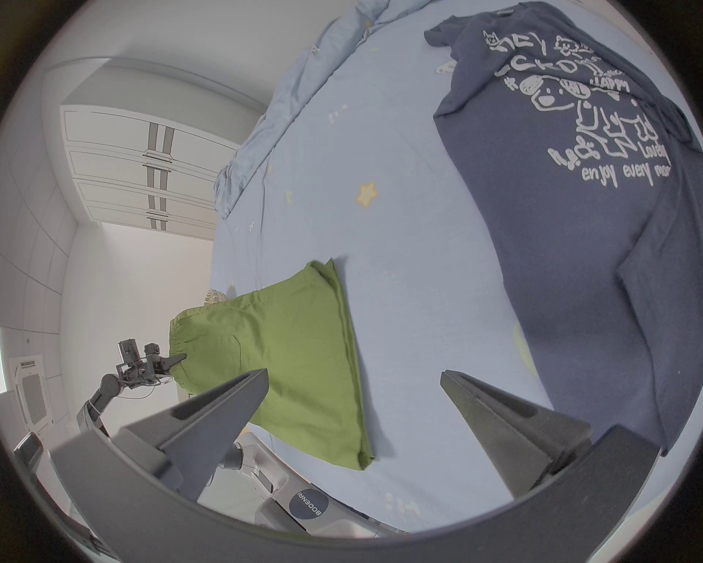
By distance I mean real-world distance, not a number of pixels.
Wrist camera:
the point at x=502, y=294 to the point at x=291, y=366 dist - 0.29 meters
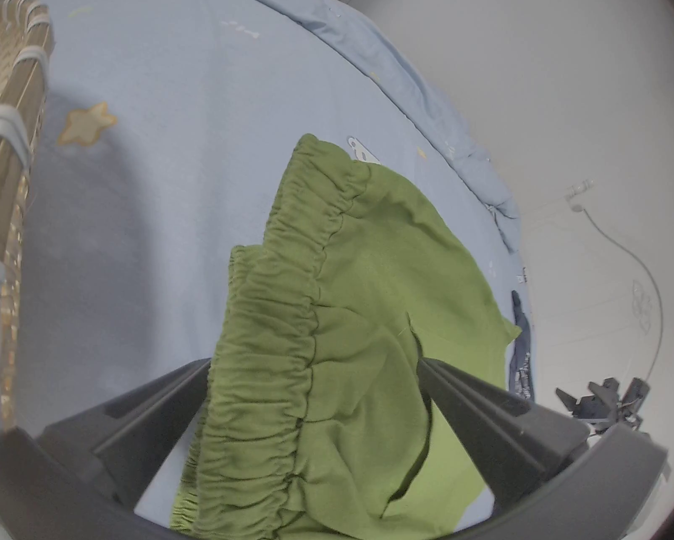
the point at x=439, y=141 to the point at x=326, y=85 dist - 0.34 meters
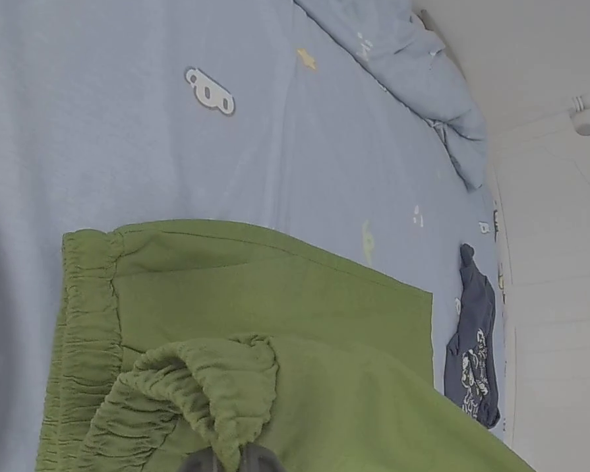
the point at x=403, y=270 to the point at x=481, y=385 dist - 0.44 meters
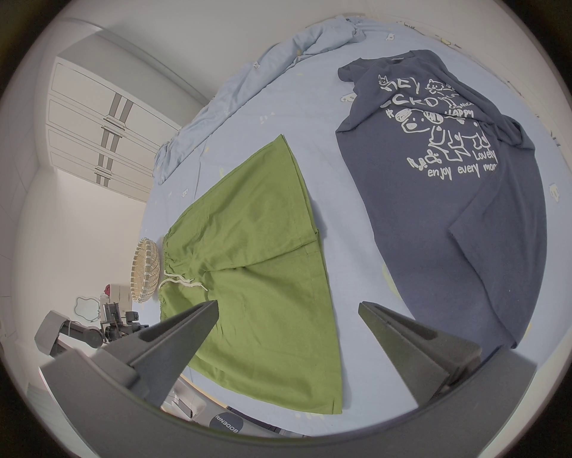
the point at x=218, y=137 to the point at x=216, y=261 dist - 0.48 meters
